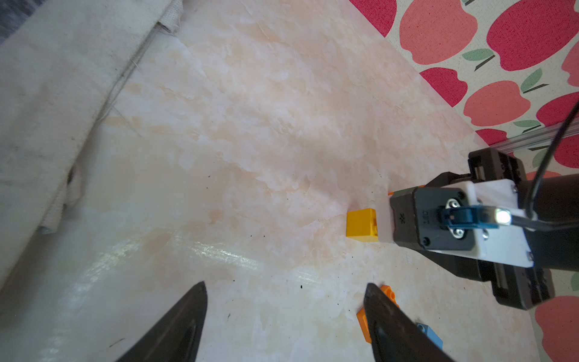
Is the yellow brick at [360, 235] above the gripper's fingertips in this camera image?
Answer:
yes
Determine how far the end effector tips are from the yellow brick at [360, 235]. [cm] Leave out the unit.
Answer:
18.2
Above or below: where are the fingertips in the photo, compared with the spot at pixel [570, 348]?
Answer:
above
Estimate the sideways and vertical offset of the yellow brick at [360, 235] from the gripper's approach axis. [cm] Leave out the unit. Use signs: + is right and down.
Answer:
9.3, 8.6
